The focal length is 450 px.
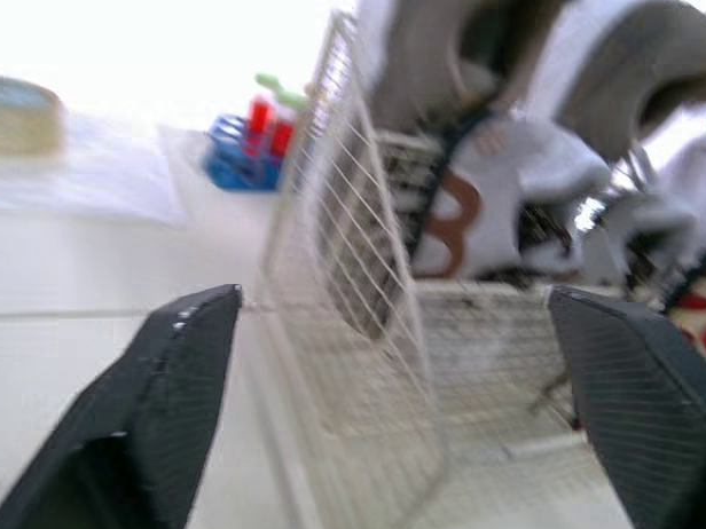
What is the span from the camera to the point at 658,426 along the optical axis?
66 mm

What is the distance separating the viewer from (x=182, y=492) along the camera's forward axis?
0.228 feet

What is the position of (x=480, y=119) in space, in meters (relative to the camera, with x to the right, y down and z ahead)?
(0.063, -0.071, 0.221)

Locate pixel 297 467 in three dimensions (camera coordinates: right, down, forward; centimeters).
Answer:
(-3.2, 11.6, 25.6)

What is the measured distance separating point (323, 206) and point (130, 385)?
20.5cm

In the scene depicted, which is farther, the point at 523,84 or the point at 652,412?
the point at 523,84

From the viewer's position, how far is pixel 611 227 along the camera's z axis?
0.923 ft

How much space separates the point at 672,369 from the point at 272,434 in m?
0.242

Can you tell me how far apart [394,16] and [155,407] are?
221 mm

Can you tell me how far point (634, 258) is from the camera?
0.277m

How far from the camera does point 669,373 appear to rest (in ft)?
0.209

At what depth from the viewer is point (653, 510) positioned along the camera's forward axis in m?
0.066

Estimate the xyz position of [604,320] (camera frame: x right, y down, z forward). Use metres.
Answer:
(0.045, 0.010, 0.080)

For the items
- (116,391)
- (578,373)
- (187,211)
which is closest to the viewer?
(116,391)

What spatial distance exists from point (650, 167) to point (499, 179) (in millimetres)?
170

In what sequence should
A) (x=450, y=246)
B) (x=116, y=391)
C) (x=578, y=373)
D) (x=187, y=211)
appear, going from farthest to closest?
(x=187, y=211) → (x=450, y=246) → (x=578, y=373) → (x=116, y=391)

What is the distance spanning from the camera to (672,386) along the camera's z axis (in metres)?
0.063

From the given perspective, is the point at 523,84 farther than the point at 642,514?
Yes

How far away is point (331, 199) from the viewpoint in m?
0.256

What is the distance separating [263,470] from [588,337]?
8.44 inches

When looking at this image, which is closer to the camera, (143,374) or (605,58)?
(143,374)

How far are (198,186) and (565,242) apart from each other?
398 millimetres

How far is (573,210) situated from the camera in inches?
8.42
